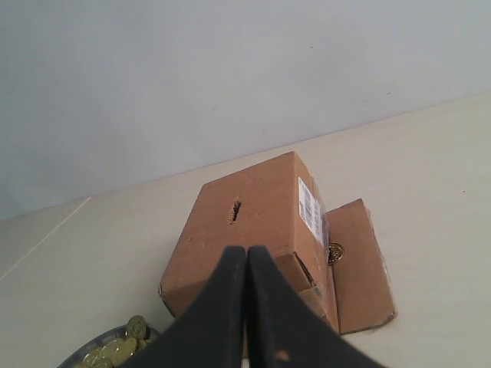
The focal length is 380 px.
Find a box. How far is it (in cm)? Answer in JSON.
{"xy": [266, 203], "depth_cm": 37.6}
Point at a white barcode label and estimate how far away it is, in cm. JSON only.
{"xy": [311, 211], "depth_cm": 38.4}
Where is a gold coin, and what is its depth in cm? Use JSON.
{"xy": [136, 323], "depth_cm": 46.1}
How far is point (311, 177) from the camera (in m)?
0.455
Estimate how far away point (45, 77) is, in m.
0.805
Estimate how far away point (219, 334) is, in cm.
7.0
